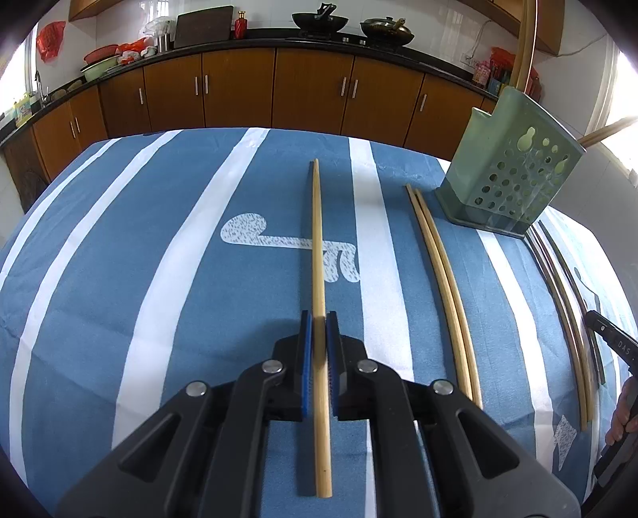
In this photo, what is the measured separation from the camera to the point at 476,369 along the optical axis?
11.6 centimetres

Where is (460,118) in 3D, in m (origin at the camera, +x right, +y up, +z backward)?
(0.833, 0.829, -1.081)

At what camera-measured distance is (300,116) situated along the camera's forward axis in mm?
1133

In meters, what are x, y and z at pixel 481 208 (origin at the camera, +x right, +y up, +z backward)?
(0.159, 0.050, -0.196)

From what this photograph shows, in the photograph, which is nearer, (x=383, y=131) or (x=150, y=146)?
(x=150, y=146)

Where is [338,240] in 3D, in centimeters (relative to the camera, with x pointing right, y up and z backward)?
(1.5, 1.4, -17.4)

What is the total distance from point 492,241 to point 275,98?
1227mm

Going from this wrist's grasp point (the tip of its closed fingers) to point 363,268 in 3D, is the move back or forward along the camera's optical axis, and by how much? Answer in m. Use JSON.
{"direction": "forward", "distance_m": 0.030}

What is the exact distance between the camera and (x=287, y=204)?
7.56 inches

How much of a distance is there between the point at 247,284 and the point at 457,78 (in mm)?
1490

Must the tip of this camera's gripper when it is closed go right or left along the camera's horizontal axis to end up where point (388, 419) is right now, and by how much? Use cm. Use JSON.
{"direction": "right", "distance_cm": 1.8}

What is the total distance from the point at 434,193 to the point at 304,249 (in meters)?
0.17

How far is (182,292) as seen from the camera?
131 millimetres

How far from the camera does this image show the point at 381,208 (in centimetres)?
20.6

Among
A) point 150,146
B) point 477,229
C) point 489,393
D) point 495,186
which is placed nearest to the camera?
point 489,393

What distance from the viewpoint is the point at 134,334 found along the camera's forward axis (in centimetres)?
10.8

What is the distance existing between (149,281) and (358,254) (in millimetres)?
143

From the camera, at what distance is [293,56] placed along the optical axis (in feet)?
2.84

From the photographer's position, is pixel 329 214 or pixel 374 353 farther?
pixel 329 214

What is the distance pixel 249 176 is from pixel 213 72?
1.19 metres

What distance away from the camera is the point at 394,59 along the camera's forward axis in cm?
86.6

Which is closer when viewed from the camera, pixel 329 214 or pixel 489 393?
pixel 489 393

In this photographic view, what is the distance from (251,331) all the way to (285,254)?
0.189 feet

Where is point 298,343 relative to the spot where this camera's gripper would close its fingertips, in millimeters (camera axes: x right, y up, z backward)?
(-7, 3, 42)

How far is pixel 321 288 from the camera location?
0.14 metres

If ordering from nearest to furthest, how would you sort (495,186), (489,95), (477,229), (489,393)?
1. (489,393)
2. (495,186)
3. (477,229)
4. (489,95)

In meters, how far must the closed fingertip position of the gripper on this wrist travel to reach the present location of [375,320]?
0.03
